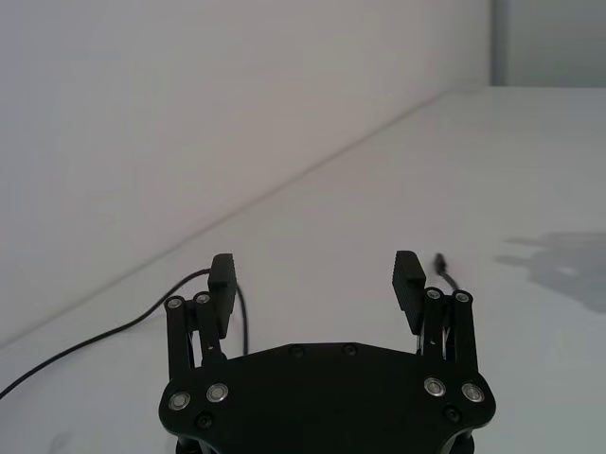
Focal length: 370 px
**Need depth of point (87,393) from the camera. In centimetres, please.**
35.3

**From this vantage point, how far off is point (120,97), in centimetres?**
45.1

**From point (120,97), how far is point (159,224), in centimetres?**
17.3

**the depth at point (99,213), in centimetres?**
47.3

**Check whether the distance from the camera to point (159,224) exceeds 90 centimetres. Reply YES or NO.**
NO

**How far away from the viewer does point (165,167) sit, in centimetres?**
51.0

